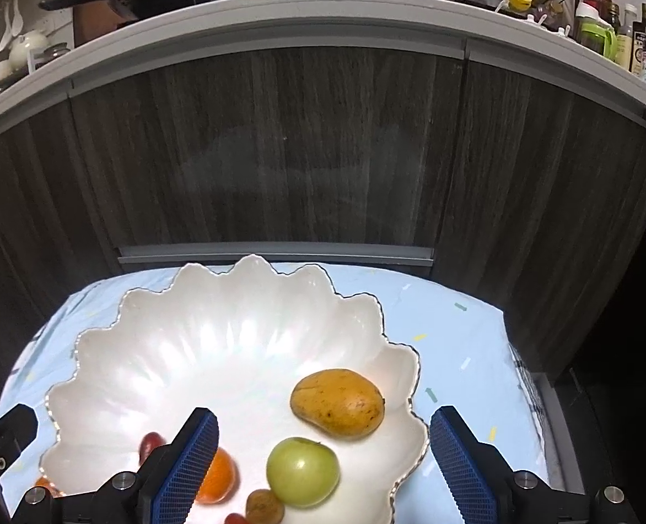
What is the distance between the camera and the yellow mango located at (338, 402)? (in centimetres) Just the number.
Answer: 21.5
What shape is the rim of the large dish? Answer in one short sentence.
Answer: The rim is wavy and scalloped, like a shell or flower.
Which one is more distant from the lens: the green fruit located at (302, 471) or the white scalloped bowl located at (230, 293)?
Answer: white scalloped bowl
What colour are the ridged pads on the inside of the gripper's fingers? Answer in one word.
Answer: Blue
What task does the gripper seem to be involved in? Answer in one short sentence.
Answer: It seems to be picking up or placing fruit in a bowl.
